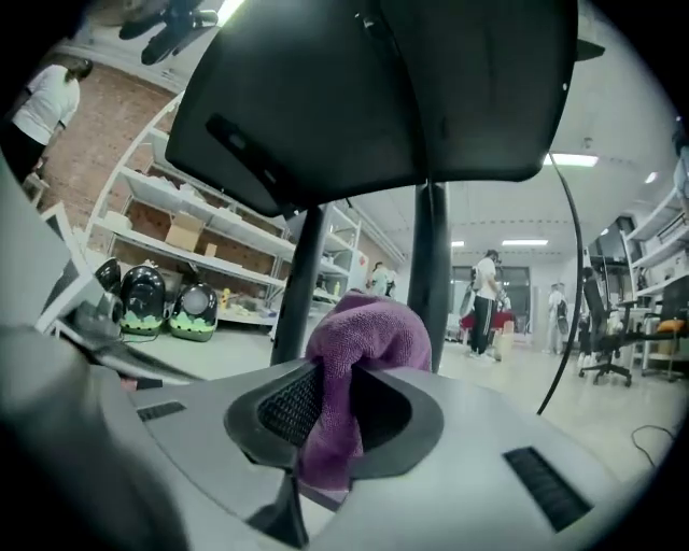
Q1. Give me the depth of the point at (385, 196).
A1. Around 3.2 m.

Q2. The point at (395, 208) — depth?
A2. About 3.5 m from the camera.

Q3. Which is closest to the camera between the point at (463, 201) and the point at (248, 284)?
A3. The closer one is the point at (248, 284).

